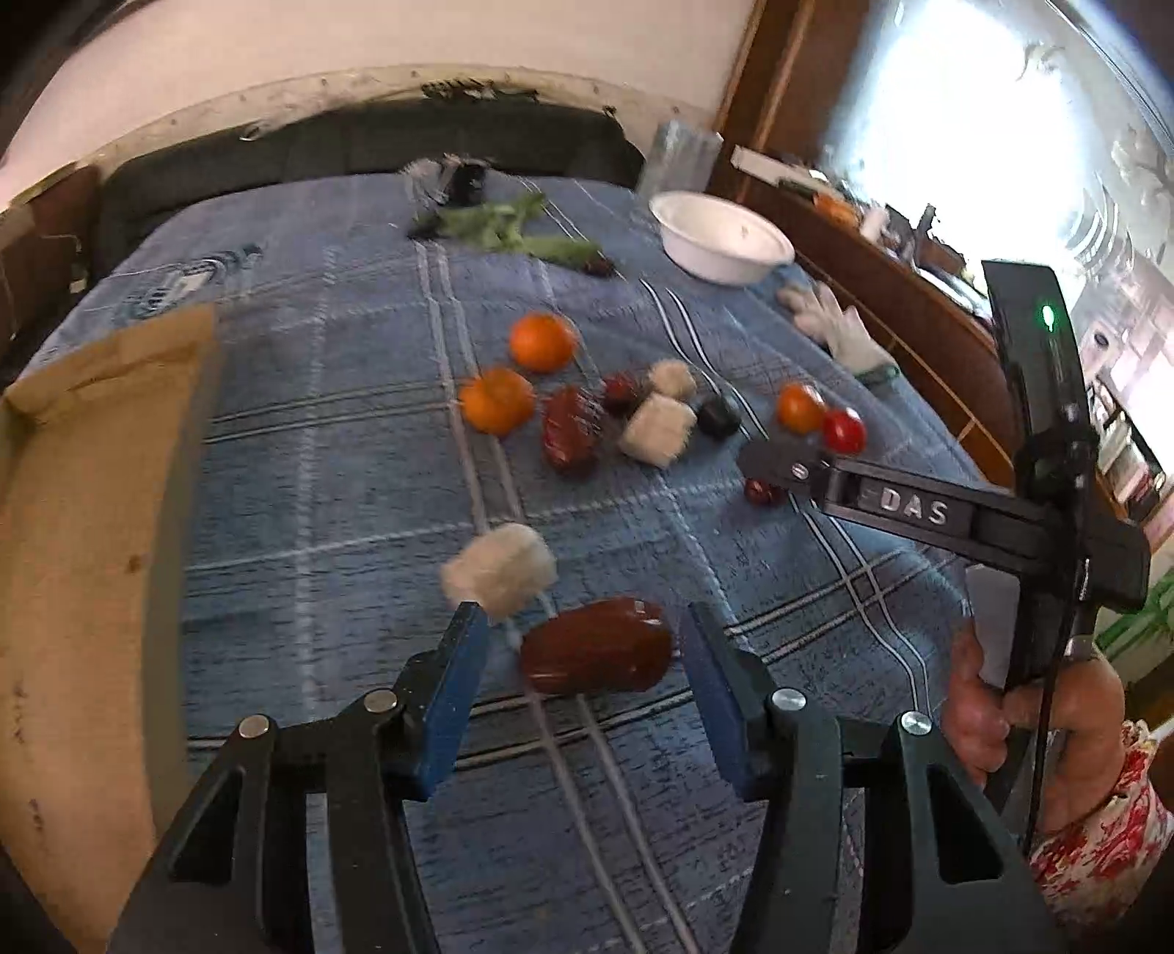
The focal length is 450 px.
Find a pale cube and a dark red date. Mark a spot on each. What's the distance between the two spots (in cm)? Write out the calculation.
Pale cube: pixel (501, 573), depth ≈ 13.5 cm
Dark red date: pixel (596, 654), depth ≈ 12.3 cm
Gap in the image plane ≈ 3.6 cm
Depth gap = 13.5 − 12.3 = 1.2 cm
Distance = √(gap in the image plane² + depth gap²) = √(3.6² + 1.2²) = 3.8 cm
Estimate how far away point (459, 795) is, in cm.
10.7
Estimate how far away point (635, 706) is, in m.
0.14
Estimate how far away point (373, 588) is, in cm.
14.4
